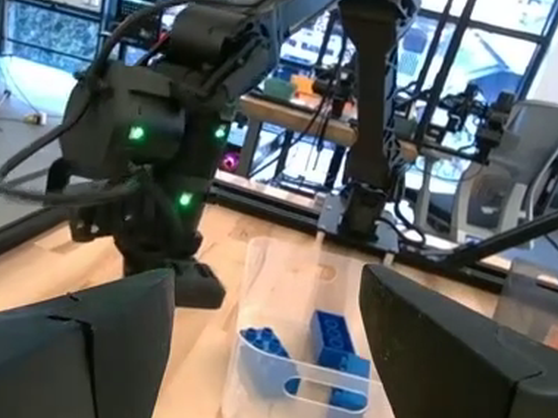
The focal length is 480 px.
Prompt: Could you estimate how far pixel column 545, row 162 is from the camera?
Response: 236.2 cm

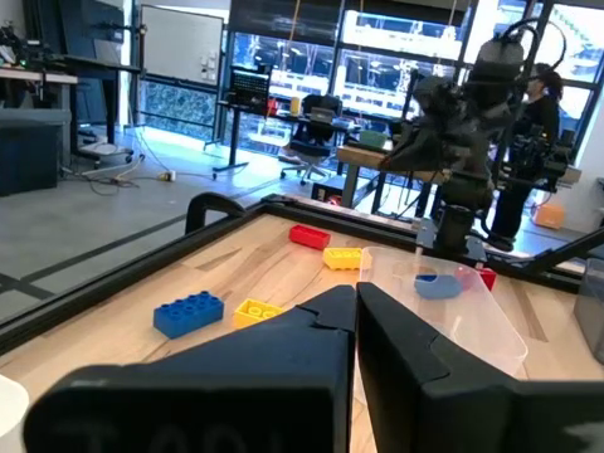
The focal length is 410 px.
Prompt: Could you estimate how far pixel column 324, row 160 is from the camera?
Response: 369.6 cm

